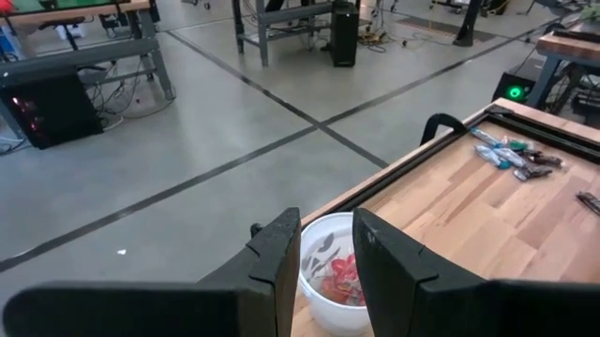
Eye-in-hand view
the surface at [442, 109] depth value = 2.75 meters
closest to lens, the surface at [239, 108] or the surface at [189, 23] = the surface at [239, 108]
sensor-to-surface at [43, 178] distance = 2.05 meters
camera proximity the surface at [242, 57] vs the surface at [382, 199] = the surface at [382, 199]
